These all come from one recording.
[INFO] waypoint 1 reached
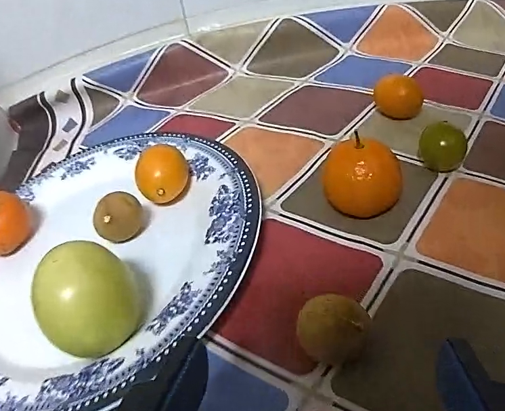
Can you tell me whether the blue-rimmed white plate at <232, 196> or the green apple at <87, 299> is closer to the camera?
the green apple
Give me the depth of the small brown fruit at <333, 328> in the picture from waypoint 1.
13.7 cm
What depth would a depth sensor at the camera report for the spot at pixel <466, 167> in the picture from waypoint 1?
22.1 cm
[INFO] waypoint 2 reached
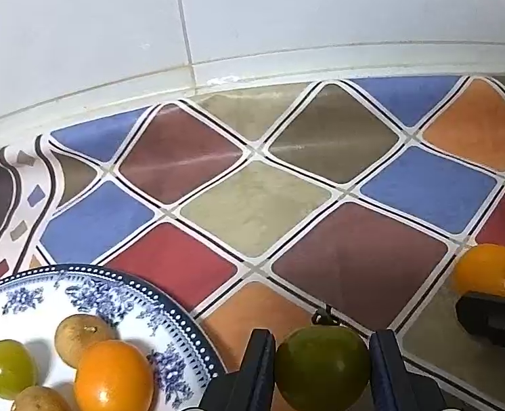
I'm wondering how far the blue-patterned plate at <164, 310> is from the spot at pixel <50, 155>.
17.2 cm
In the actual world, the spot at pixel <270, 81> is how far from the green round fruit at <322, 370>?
21.5 cm
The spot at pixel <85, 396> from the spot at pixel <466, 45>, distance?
33.0 cm
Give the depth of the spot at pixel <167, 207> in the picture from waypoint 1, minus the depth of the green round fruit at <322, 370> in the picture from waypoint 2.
13.5 cm
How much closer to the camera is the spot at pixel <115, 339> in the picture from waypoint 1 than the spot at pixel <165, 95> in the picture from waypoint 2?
12.3 cm
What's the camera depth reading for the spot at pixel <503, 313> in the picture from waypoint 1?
14.4 cm
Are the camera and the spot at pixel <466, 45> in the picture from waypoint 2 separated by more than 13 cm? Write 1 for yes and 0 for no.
1
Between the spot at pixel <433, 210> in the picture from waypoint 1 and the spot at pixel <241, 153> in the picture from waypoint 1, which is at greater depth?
the spot at pixel <241, 153> in the picture from waypoint 1
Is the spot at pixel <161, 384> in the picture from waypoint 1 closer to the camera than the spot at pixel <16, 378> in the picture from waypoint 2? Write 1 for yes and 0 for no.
1
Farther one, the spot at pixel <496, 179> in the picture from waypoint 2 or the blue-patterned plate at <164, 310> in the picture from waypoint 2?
the spot at pixel <496, 179> in the picture from waypoint 2
